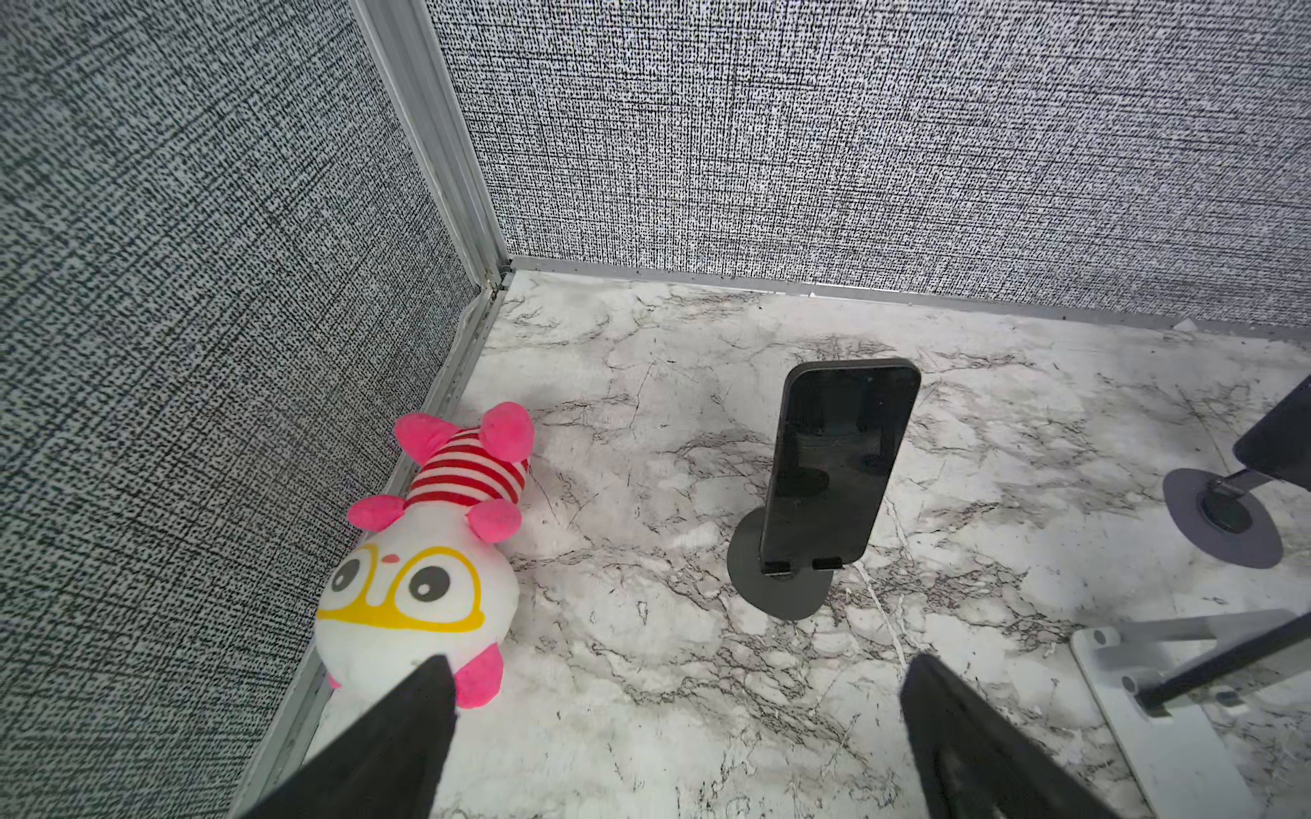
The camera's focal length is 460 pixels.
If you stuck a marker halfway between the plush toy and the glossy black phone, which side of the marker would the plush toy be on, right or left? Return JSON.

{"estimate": "left"}

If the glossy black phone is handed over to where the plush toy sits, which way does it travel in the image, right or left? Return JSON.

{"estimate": "left"}

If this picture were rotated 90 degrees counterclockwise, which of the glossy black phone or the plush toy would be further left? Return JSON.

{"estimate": "the glossy black phone"}

